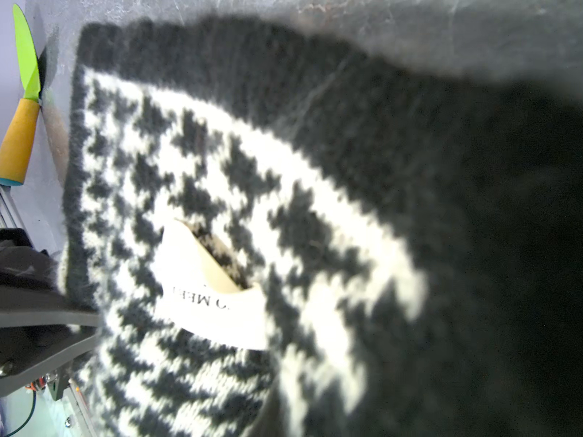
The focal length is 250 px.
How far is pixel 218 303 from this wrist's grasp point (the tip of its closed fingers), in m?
0.046

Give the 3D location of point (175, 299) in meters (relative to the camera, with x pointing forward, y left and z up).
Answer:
(0.120, 0.053, -0.035)

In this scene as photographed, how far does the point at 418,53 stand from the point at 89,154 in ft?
0.694

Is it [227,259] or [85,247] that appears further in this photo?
[85,247]

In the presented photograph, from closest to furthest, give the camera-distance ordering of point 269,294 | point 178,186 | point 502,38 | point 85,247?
point 502,38 < point 269,294 < point 178,186 < point 85,247

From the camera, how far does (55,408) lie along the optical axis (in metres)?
0.313

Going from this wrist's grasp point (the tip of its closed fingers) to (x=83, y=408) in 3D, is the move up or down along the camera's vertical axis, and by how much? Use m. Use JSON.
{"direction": "down", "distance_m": 0.129}

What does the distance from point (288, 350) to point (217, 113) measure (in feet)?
0.299

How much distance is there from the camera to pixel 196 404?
0.408 ft

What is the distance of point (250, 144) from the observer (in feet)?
0.308

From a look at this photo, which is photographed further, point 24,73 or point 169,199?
point 24,73

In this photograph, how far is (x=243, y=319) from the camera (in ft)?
0.353

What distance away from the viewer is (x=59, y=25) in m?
0.285

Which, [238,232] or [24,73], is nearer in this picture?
[238,232]

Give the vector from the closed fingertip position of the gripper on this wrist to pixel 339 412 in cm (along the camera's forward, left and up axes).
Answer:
(-3.1, -0.3, 0.2)

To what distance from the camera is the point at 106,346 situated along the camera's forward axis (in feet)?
0.511

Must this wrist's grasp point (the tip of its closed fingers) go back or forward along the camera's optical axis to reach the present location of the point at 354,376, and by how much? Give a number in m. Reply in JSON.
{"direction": "back", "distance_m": 0.019}

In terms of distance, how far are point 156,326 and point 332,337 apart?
0.107 meters

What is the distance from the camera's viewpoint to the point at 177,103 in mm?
119

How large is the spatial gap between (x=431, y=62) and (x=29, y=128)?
44.4cm

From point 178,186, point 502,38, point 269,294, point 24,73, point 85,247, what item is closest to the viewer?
point 502,38

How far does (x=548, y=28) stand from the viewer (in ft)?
0.203

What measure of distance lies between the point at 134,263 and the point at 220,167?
0.085 meters

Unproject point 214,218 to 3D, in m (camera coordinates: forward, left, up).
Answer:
(0.113, 0.034, 0.000)

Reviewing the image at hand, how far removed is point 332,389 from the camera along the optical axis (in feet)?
0.229

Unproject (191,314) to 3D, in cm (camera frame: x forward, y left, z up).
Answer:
(11.6, 4.5, -4.0)

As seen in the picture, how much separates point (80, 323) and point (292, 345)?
5.52 inches
